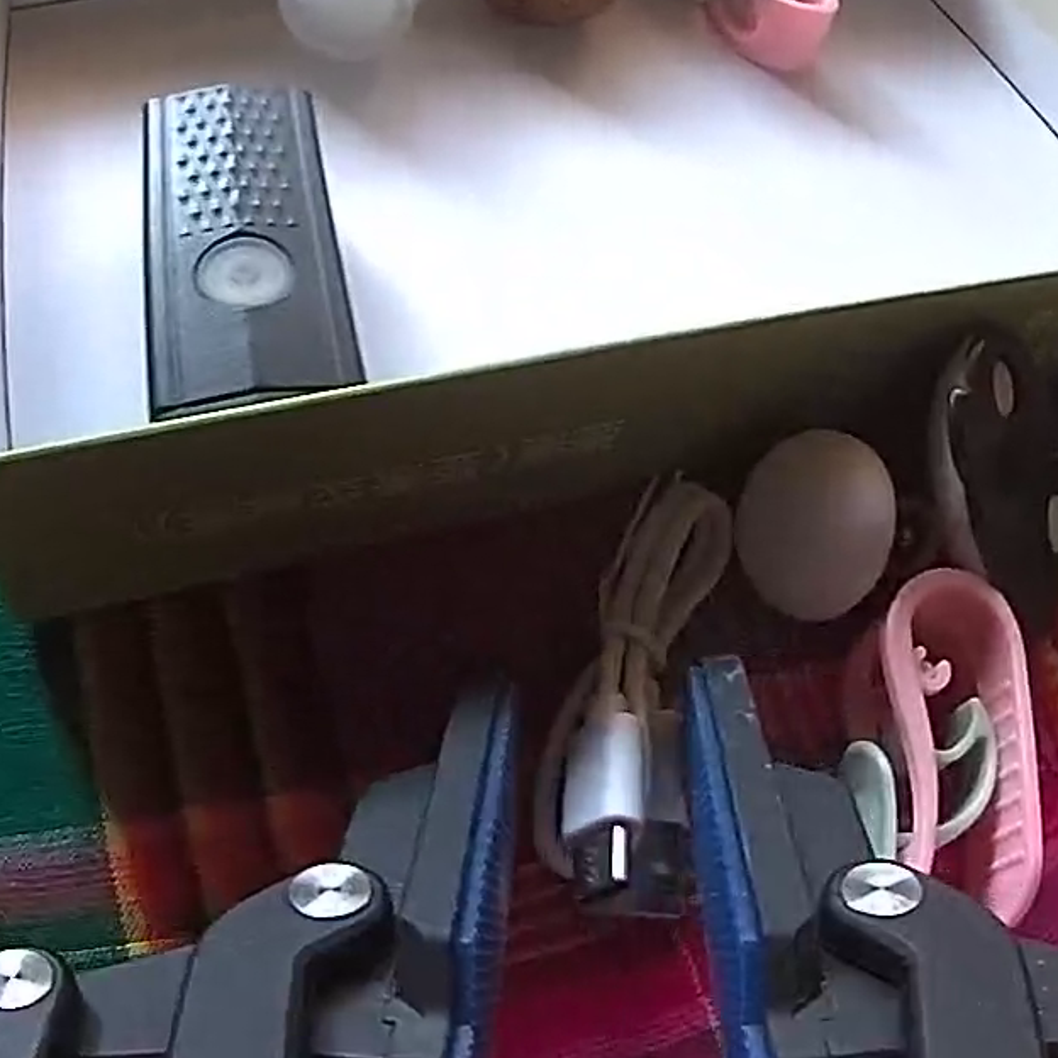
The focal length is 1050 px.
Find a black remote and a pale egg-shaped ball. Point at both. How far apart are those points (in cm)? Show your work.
Black remote: pixel (245, 239), depth: about 13.2 cm
Pale egg-shaped ball: pixel (819, 517), depth: about 13.3 cm
Difference in the image plane: about 8.4 cm
Depth difference = 13.3 - 13.2 = 0.1 cm
Distance = sqrt(difference in the image plane^2 + depth difference^2) = sqrt(8.4^2 + 0.1^2) = 8.4 cm
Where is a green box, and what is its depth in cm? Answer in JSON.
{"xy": [429, 460], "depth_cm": 12.2}
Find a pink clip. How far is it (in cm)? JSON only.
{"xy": [958, 731], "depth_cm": 12.4}
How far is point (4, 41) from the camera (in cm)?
17.2
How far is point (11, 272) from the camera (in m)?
0.15
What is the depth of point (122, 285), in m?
0.15
